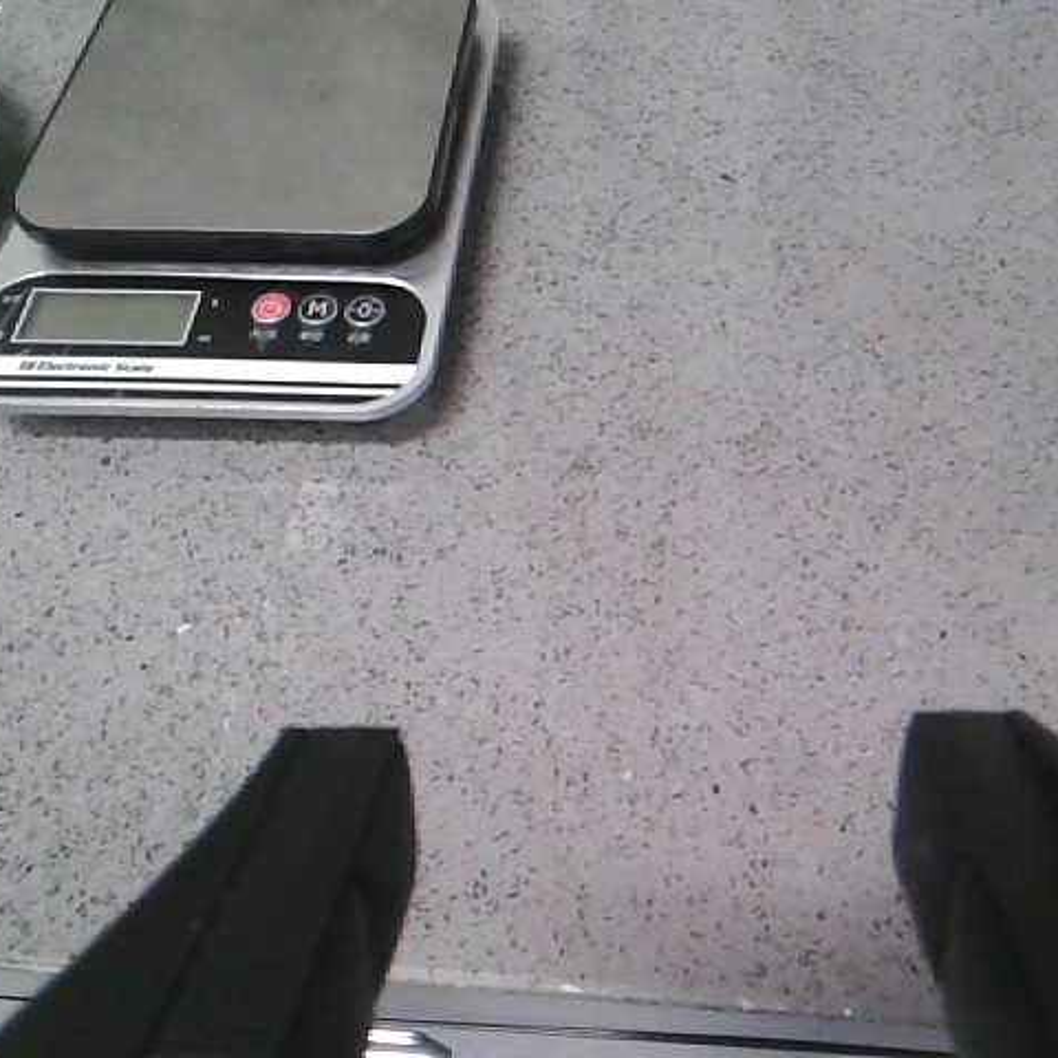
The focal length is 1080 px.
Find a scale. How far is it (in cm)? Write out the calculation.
Pixel: (232, 247)
Edge pixels: (17, 203), (464, 211)
Apparent span = sqrt((464 - 17)**2 + (211 - 203)**2) = 447 px
Real span ~ 13.9 cm
Depth = focal length * real span / apparent span = 1080 * 13.9 / 447 = 33.6 cm
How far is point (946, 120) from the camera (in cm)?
40.5
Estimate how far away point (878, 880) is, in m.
0.26
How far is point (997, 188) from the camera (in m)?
0.38
